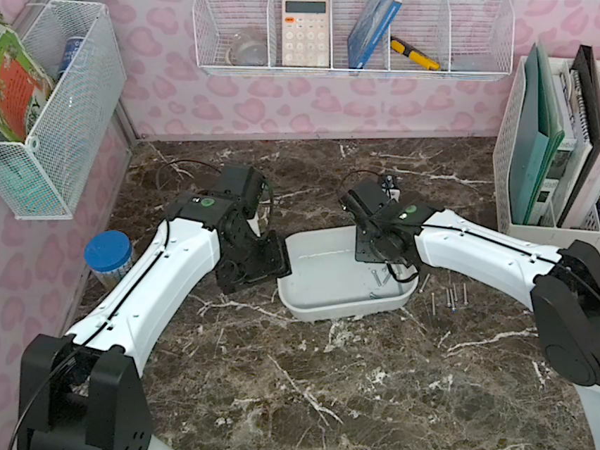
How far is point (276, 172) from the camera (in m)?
1.182
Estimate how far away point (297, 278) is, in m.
1.000
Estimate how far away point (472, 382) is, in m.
0.869
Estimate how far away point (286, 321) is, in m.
0.944
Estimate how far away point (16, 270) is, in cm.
87.8
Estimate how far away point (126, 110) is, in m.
1.208
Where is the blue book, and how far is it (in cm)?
(372, 32), 91.2 cm
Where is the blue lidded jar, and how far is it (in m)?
(103, 248), 0.807 m
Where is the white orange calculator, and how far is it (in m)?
(305, 21), 0.967 m
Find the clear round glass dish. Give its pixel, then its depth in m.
(244, 51), 0.955 m
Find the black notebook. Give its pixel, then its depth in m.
(584, 65), 0.908 m
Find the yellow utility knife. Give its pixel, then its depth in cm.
(401, 46), 100.1 cm
